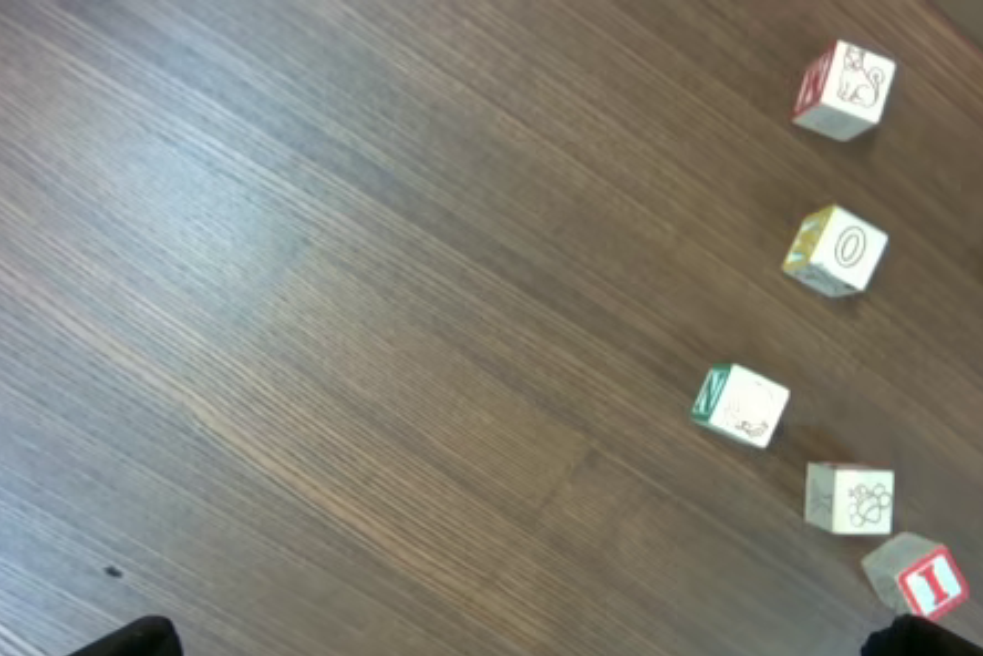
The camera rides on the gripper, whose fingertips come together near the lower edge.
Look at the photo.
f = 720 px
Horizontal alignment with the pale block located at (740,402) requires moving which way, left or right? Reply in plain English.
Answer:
Confirmed: right.
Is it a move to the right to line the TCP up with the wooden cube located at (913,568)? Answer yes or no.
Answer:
yes
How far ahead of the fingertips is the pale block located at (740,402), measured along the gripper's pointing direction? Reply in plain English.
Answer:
0.225 m forward.
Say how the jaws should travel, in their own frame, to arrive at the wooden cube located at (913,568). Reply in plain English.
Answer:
Shift 0.180 m right, 0.151 m down and 0.202 m forward.
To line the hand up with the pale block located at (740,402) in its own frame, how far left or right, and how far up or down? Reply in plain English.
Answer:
Aligning the claw with the pale block located at (740,402) in the end effector's frame takes 0.093 m right and 0.074 m down.
